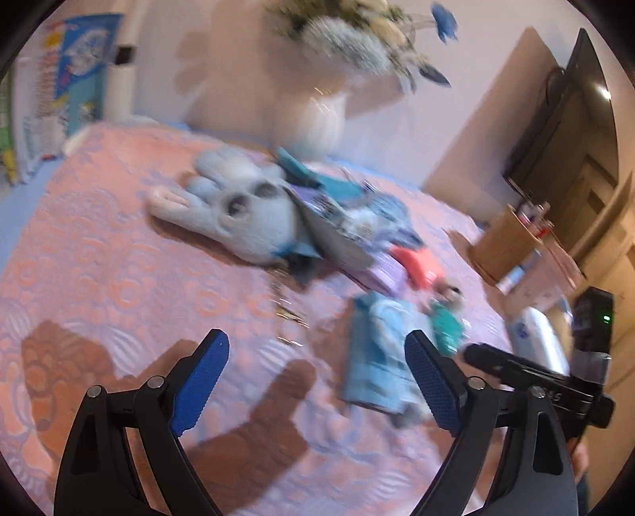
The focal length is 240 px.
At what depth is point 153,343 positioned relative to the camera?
116mm

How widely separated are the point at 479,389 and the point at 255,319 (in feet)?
0.45

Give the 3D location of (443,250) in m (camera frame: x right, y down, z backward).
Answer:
(0.195, -0.022, -0.333)

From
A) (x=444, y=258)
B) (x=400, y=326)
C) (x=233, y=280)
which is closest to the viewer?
(x=400, y=326)

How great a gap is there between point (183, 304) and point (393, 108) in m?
0.43

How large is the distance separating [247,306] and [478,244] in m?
0.39

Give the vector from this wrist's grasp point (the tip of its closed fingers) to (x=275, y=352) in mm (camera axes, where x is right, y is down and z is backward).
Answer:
(-25, 21, -17)

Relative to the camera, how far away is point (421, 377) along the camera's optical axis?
90mm

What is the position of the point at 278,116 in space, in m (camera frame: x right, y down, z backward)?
(-0.049, -0.201, -0.284)

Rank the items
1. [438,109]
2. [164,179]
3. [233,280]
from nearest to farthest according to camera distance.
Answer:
[233,280] → [164,179] → [438,109]

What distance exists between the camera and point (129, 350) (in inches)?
4.14

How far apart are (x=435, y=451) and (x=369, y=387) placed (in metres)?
0.09

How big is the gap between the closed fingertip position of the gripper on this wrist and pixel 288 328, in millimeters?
38

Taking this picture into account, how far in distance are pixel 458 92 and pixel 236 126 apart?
41.8cm

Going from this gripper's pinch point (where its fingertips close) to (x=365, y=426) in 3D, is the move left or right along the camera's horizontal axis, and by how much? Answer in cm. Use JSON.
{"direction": "right", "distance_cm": 3.4}

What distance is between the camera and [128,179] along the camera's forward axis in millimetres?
178

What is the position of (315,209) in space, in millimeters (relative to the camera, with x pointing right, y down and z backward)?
(1, -40, -171)

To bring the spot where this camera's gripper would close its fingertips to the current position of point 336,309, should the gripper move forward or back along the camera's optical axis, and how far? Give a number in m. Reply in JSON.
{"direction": "forward", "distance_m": 0.059}

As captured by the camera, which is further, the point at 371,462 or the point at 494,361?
the point at 494,361

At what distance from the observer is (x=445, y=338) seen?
17.5 centimetres

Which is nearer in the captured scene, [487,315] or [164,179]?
[164,179]

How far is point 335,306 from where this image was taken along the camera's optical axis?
0.626ft

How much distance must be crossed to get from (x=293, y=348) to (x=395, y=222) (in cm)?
12.7

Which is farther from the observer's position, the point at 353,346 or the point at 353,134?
the point at 353,134

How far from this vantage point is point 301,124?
0.879 ft

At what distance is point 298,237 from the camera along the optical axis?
6.83 inches

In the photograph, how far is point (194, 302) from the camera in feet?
0.48
